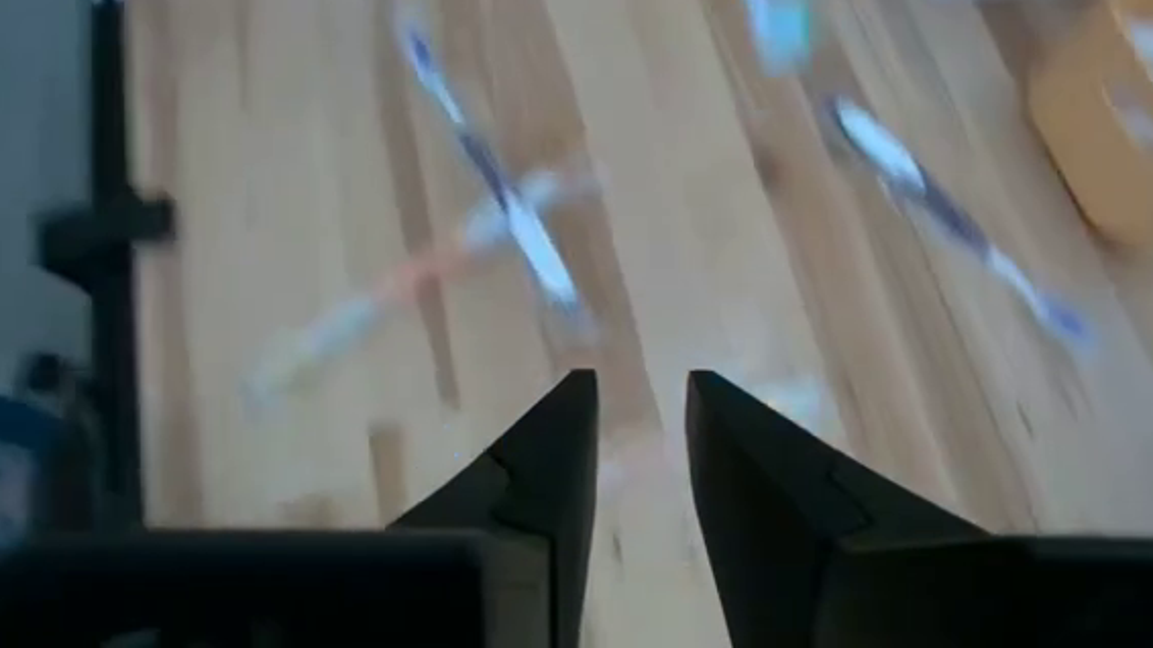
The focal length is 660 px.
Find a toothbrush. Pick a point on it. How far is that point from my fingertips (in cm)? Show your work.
Where the fingertips would meet: at (647, 396), depth ≈ 10.9 cm
Toothbrush: at (909, 186), depth ≈ 36.2 cm
Forward = object depth − fingertip depth = 36.2 − 10.9 = 25.3 cm
Right of the fingertips ≈ 16.9 cm
Down from the fingertips ≈ -7.3 cm
Straight-line distance = √(forward² + right² + down²) = √(25.3² + 16.9² + (-7.3)²) = 31.3 cm
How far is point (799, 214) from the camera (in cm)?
35.4
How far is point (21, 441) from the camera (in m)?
0.281
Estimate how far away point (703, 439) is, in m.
0.092
